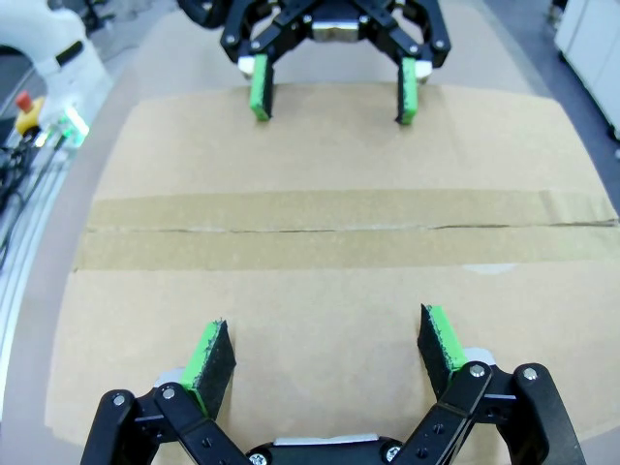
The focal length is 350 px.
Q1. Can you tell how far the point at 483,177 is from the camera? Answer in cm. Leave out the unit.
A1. 19.0

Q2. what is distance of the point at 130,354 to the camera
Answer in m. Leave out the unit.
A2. 0.149

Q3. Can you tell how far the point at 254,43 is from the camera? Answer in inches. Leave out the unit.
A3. 7.9

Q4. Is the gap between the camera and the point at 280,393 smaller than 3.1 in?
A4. no

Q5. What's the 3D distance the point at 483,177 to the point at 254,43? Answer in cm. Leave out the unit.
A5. 16.5

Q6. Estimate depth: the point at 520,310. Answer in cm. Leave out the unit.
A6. 15.0

